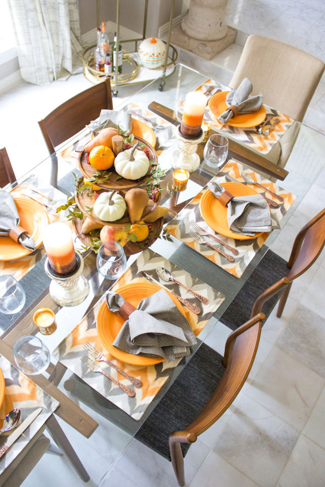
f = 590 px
Q: Say the depth of the spot at pixel (179, 268).
A: about 1.83 meters
Q: Report the depth value at the folded napkin @ (153, 327).
A: about 1.61 meters
Q: How much distance separates the camera from the silver spoon @ (170, 277)?
A: about 1.79 meters
